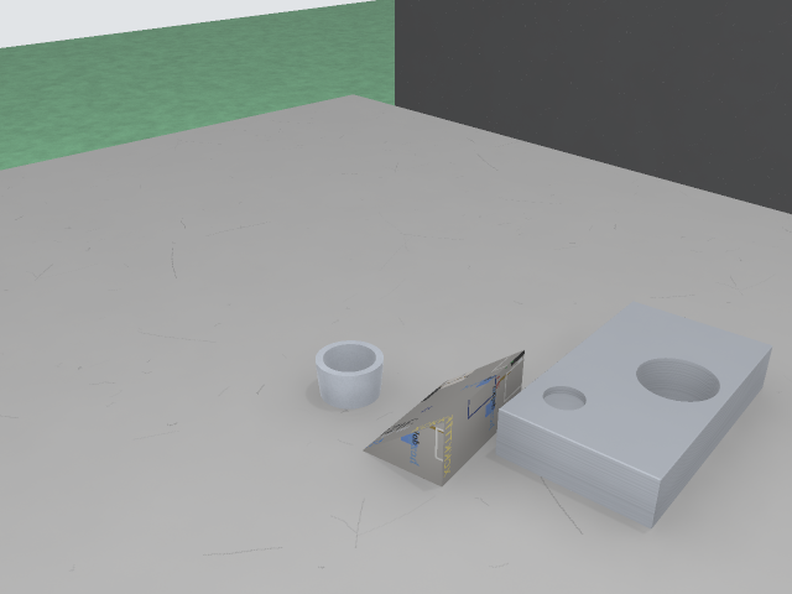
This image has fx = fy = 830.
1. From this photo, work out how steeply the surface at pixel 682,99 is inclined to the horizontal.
~90°
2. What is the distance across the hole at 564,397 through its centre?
~0.020m
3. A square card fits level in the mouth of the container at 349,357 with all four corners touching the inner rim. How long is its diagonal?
~0.028m
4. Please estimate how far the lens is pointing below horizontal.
~27°
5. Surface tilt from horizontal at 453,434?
~90°
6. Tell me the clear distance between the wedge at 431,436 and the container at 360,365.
~0.020m
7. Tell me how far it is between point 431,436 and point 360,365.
~0.094m
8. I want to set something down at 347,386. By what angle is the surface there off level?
~86°
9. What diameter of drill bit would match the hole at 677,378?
~0.040m
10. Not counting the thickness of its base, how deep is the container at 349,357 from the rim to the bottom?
~0.016m
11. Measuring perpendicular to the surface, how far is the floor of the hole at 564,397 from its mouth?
~0.004m
